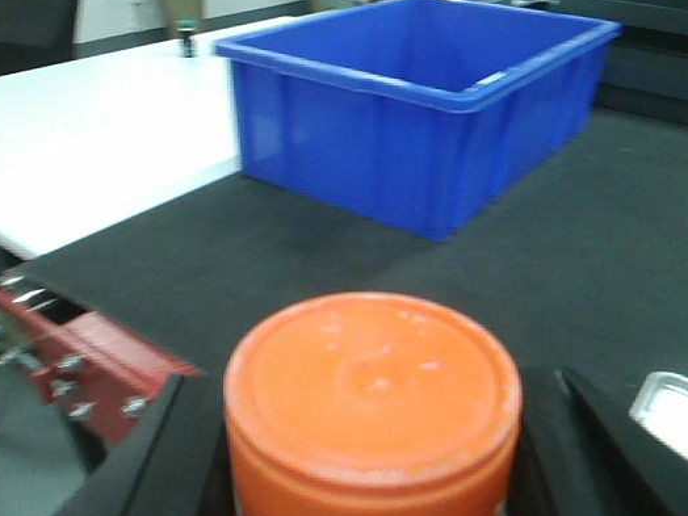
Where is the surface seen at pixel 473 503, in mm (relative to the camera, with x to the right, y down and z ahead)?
(18, 34, 92)

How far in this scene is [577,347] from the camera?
1.869 ft

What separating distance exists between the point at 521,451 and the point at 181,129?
40.71 inches

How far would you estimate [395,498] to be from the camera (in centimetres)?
8.7

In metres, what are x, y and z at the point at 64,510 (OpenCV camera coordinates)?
(-0.034, 0.031, 0.083)

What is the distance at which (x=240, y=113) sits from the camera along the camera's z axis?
32.10 inches

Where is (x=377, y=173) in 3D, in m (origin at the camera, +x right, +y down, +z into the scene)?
(0.038, -0.096, 0.736)

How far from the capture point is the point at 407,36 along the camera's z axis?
3.634 ft

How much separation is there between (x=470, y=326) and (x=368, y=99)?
0.606 meters

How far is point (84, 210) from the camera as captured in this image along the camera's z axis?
81.9 centimetres

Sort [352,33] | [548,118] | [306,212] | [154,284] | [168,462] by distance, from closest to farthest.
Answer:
[168,462]
[154,284]
[306,212]
[548,118]
[352,33]

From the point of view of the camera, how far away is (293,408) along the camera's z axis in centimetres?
9.7

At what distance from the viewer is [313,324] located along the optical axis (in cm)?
11.1

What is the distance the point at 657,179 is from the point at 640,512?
89.0 centimetres

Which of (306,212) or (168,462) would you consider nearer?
(168,462)

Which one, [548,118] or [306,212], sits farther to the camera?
[548,118]

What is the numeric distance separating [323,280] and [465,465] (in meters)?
0.570

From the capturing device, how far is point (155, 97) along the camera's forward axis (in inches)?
47.83

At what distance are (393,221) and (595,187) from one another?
0.966 ft

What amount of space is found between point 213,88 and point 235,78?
0.505 metres

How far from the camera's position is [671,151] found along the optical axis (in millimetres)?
945

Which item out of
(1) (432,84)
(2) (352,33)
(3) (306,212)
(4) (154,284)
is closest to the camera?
(4) (154,284)

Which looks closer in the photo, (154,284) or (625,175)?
(154,284)
